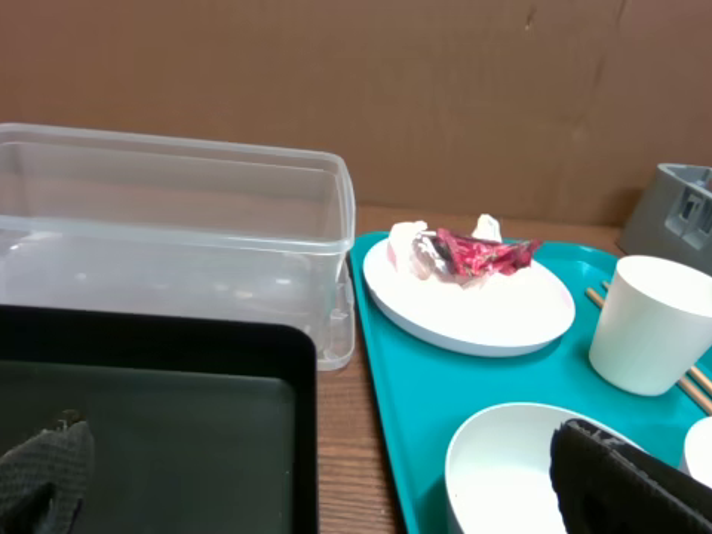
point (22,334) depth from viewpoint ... 30.1 cm.
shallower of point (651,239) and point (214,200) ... Point (214,200).
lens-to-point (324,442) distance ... 29.6 cm.
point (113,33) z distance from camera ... 51.4 cm.
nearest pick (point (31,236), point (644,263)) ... Point (31,236).
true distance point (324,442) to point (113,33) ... 49.4 cm.
